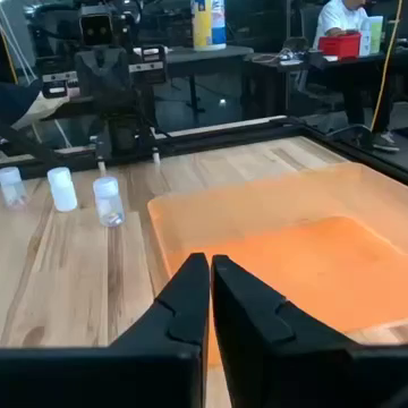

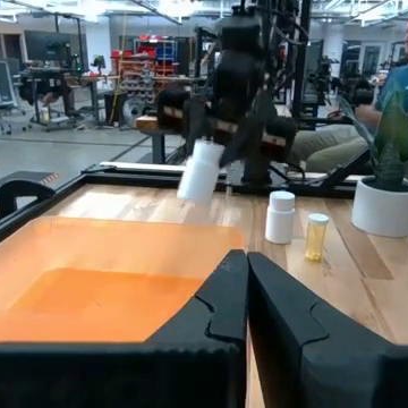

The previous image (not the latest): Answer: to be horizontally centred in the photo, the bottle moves right.
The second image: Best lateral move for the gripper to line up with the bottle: right.
